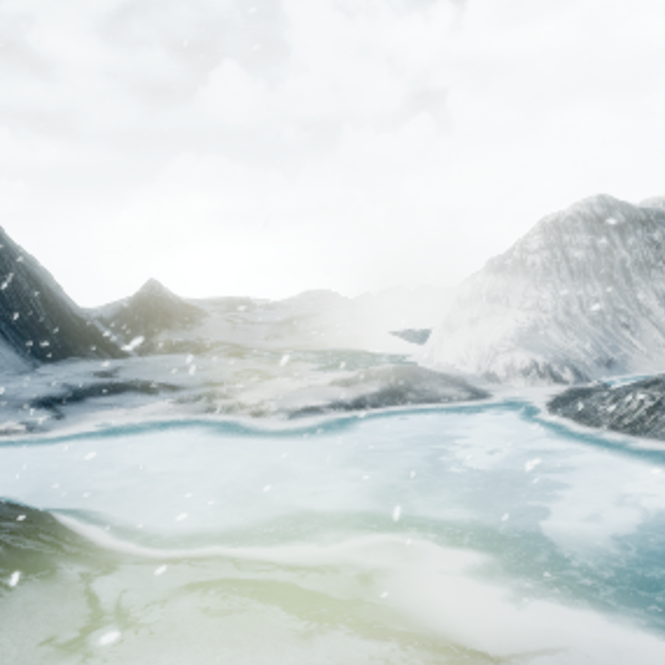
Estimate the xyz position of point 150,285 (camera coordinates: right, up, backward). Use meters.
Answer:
(-11.55, 2.72, -46.65)

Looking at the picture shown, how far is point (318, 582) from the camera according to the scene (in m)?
6.74

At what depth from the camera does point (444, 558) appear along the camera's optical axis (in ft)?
25.2

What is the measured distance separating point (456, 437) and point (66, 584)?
954 centimetres

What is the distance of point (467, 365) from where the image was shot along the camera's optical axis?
2223 cm

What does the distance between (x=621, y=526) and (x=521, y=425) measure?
6134 mm

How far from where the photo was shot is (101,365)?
29.2 meters

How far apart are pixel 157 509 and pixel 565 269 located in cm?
1679

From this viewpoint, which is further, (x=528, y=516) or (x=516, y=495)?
(x=516, y=495)

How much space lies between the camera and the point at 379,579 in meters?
6.94

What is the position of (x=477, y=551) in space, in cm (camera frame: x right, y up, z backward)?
(155, -241, -804)

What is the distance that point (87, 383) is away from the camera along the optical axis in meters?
20.2

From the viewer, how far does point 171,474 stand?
42.4 ft

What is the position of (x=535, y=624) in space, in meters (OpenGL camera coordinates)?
(1.67, -2.45, -6.12)

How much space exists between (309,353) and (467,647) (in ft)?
97.1

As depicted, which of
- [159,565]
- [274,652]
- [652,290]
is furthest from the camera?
[652,290]

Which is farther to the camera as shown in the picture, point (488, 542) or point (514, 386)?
point (514, 386)

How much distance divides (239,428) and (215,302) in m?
57.4

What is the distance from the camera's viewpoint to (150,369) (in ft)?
87.5

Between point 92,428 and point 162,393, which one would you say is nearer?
point 92,428

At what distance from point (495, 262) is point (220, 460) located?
13.9 metres

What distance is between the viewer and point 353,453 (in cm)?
1369

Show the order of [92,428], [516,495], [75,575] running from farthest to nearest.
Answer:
[92,428], [516,495], [75,575]
